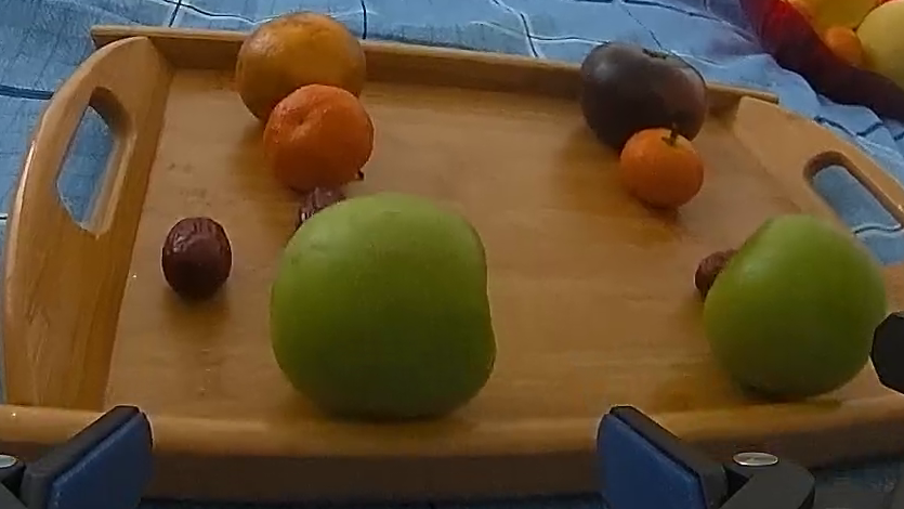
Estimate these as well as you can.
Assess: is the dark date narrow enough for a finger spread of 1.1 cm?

Nope

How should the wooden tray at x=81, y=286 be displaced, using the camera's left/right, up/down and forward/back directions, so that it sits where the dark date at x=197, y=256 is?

Right 3 cm / up 1 cm / forward 2 cm

